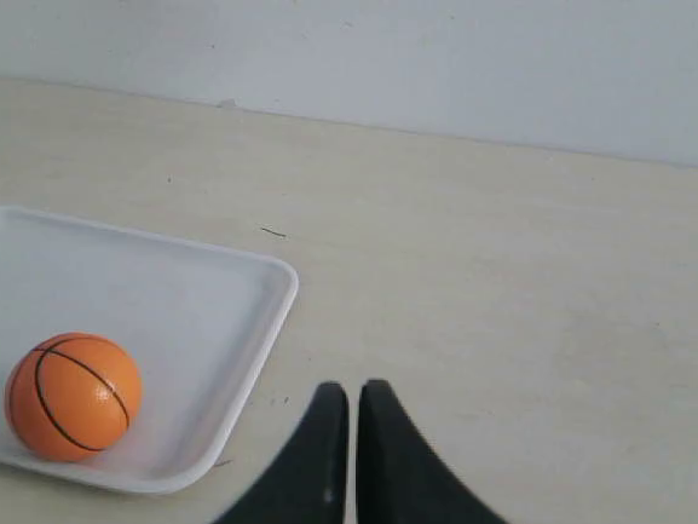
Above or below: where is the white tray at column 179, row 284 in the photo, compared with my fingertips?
above

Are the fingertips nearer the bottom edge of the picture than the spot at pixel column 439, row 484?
no

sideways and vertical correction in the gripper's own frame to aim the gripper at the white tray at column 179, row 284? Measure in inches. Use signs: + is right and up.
[-4.7, -3.4]

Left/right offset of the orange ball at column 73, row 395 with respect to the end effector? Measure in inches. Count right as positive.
-5.0

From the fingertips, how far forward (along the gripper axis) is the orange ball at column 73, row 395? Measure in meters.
0.134

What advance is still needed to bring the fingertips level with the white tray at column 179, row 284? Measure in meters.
0.285

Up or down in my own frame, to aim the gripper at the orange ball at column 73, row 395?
down

